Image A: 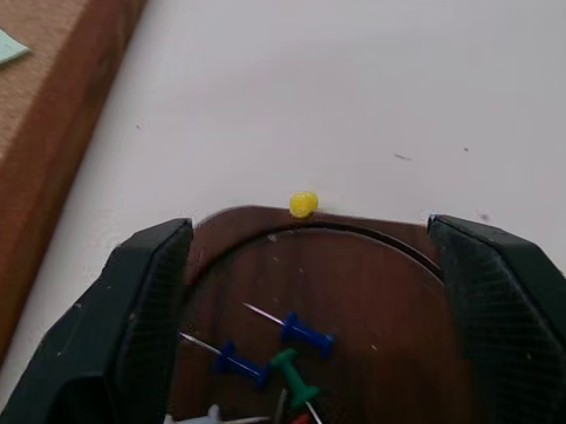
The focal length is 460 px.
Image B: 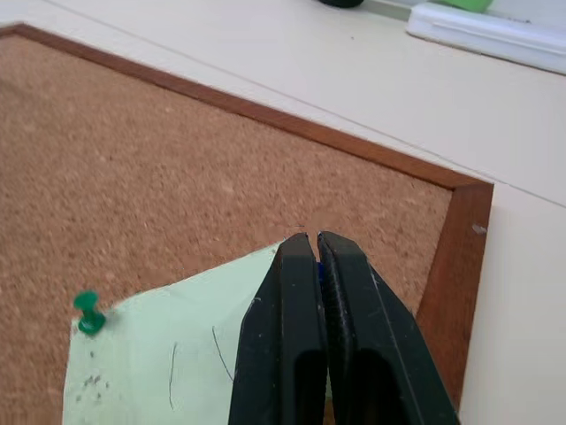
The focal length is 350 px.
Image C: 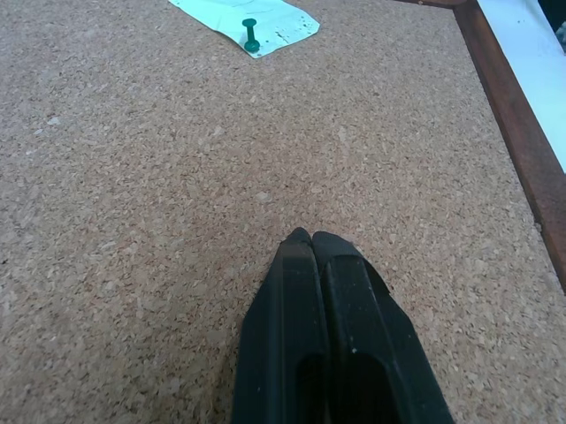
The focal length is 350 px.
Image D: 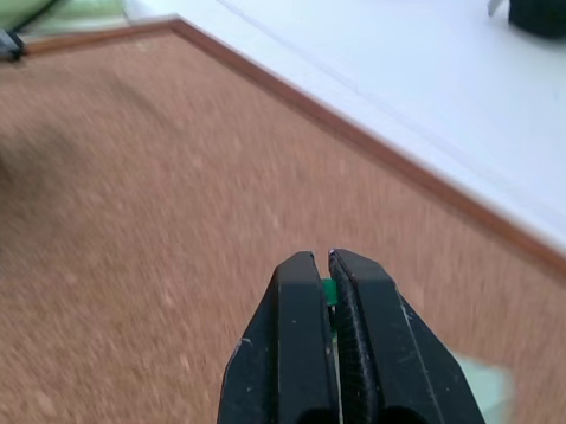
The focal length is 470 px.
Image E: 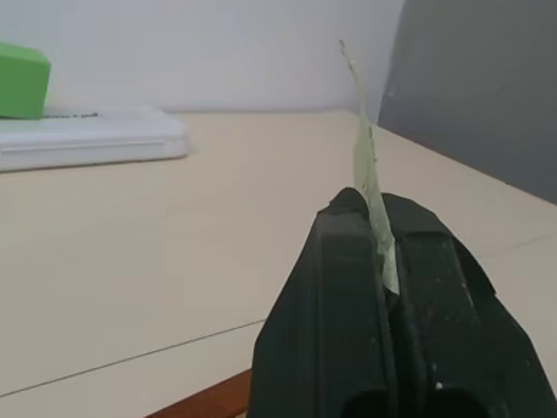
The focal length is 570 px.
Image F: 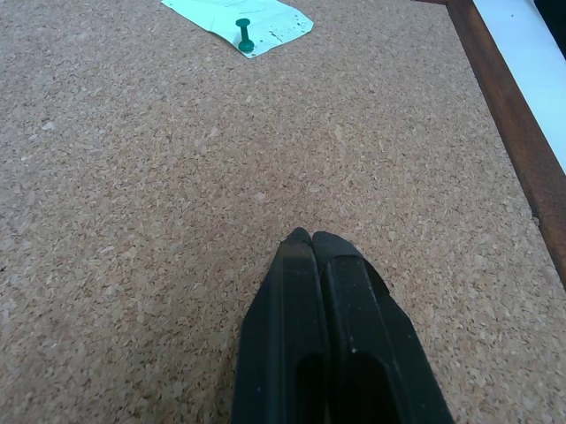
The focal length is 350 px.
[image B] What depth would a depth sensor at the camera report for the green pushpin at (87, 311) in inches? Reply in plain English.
4.1 inches, roughly.
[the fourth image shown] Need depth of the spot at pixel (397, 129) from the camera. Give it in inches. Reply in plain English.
12.2 inches, roughly.
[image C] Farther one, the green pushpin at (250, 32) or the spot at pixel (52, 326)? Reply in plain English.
That would be the green pushpin at (250, 32).
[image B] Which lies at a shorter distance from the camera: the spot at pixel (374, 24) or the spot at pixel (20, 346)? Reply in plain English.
The nearer one is the spot at pixel (20, 346).
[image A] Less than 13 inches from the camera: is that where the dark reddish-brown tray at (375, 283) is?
Yes
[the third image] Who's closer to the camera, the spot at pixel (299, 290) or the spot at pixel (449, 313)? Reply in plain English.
The spot at pixel (299, 290), by the look of it.
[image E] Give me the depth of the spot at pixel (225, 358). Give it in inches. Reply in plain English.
Approximately 11.0 inches.
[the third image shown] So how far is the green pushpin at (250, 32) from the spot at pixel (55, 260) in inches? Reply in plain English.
Approximately 5.2 inches.
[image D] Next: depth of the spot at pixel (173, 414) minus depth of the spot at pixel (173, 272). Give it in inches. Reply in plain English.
Depth difference is -1.5 inches.
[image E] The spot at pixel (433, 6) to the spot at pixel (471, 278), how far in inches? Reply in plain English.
My estimate is 31.5 inches.
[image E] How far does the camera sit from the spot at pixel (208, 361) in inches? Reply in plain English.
That's 10.9 inches.
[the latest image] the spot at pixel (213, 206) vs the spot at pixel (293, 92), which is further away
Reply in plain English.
The spot at pixel (293, 92) sits farther back.
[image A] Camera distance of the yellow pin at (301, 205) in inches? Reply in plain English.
5.9 inches from the camera.
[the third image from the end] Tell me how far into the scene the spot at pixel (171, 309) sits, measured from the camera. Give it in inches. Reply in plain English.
Looks like 6.4 inches.
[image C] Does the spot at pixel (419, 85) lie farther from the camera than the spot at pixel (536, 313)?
Yes
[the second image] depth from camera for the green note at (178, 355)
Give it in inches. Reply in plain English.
About 4.2 inches from the camera.
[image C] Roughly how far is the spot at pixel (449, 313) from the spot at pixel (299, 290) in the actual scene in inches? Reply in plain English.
Somewhere around 2.2 inches.
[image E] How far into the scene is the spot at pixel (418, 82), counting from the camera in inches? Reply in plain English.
Its depth is about 32.3 inches.
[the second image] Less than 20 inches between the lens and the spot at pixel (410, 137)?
Yes
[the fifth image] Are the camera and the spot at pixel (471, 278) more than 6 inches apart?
No
